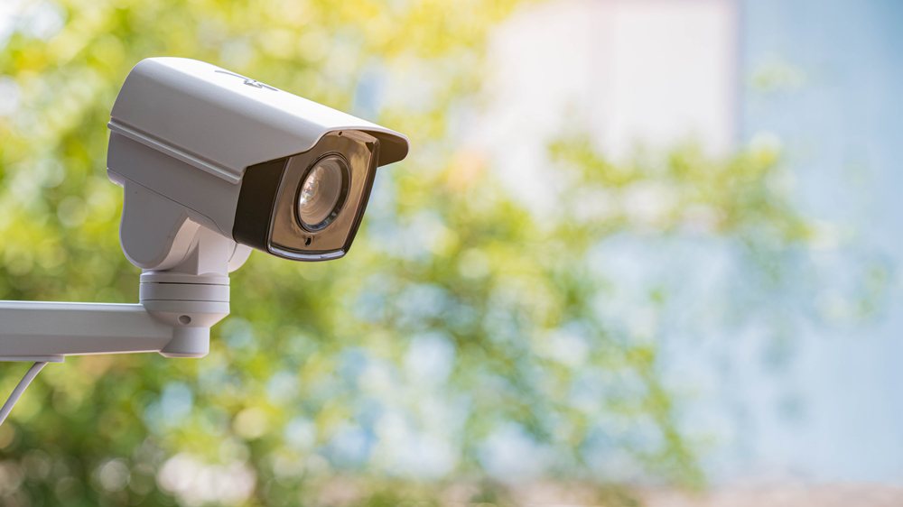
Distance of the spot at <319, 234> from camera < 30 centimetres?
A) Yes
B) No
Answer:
B)
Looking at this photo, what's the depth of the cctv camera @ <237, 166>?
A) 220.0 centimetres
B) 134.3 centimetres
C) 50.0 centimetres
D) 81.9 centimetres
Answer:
C)
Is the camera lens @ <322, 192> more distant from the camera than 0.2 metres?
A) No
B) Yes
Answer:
B)
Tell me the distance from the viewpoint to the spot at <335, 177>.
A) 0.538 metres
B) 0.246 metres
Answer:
A)
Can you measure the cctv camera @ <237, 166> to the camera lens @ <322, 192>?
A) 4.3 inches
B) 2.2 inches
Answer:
B)
